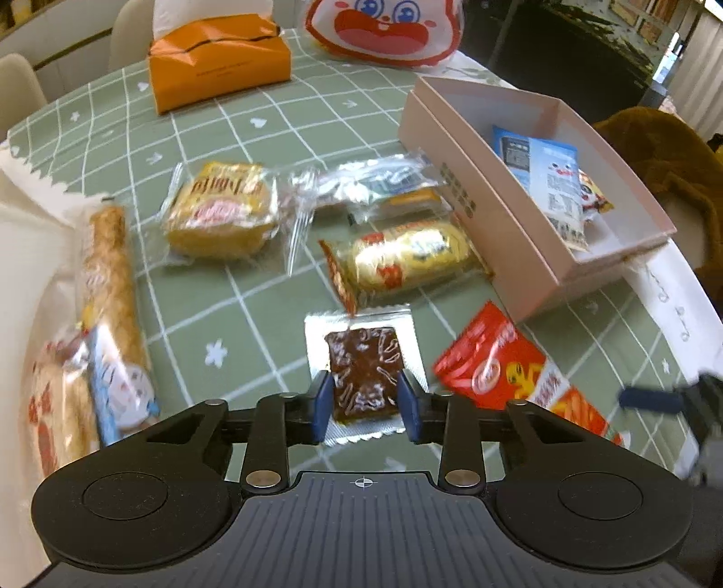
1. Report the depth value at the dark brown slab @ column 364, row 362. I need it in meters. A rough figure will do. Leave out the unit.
0.16
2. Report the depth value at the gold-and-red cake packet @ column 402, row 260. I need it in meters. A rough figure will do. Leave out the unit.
0.19
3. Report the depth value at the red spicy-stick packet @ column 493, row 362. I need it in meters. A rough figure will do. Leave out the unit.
0.18
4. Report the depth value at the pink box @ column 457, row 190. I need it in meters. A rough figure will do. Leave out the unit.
0.23
